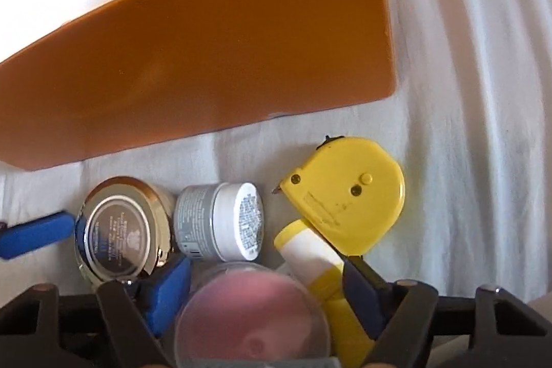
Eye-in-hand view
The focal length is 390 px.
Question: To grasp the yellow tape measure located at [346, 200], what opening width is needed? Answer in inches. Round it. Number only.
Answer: 2

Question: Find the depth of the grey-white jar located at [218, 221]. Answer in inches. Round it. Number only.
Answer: 7

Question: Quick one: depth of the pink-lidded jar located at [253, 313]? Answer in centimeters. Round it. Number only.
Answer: 12

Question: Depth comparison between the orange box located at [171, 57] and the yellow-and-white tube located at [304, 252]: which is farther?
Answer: yellow-and-white tube

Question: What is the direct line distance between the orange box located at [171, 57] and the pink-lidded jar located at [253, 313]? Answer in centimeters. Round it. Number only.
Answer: 10

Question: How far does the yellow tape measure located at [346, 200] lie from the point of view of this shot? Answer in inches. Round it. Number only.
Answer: 7

